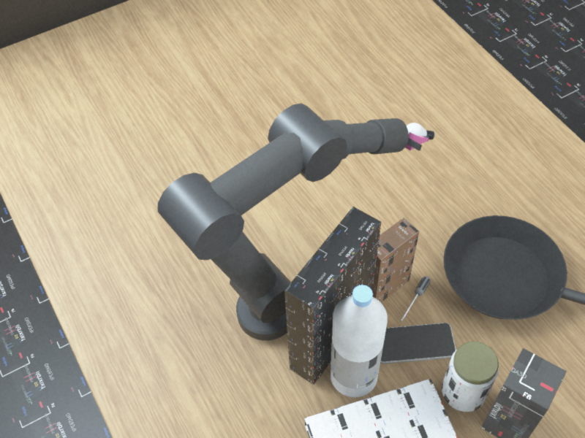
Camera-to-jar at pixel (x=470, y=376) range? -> 128 cm
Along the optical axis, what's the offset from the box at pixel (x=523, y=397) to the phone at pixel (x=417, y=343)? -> 26 cm
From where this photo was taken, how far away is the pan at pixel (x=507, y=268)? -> 155 cm
